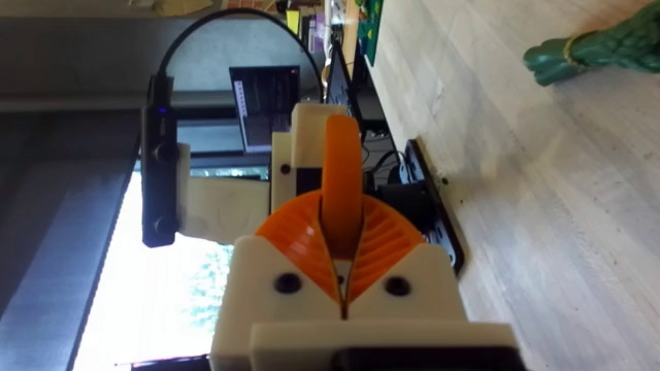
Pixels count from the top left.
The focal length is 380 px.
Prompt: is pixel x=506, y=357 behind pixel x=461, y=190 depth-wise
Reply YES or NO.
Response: NO

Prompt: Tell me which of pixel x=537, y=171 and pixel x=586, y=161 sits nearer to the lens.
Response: pixel x=586, y=161

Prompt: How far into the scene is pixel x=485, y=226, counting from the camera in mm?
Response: ~347mm

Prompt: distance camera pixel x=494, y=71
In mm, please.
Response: ~328mm

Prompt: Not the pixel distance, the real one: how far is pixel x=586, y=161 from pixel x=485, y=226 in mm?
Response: ~129mm

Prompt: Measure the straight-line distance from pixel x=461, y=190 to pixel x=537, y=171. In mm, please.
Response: ~116mm

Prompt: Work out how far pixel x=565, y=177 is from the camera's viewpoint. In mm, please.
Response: ~249mm

